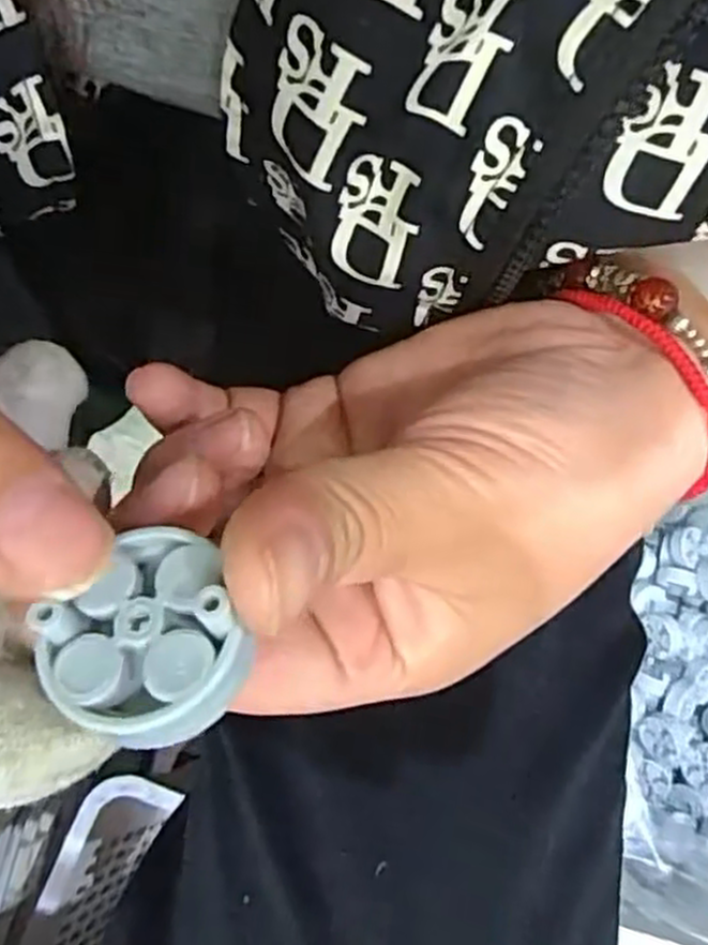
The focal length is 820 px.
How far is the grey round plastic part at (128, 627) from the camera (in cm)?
11.6
